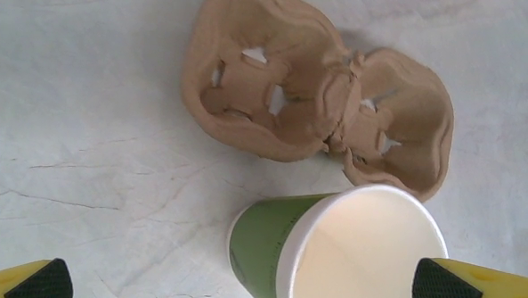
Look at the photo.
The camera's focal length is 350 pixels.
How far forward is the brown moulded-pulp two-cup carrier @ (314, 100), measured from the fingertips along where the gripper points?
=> 154 mm.
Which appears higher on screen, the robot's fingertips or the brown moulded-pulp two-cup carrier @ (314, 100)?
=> The brown moulded-pulp two-cup carrier @ (314, 100).
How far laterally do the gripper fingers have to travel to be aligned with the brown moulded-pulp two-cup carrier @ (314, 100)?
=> 50 mm to the right.
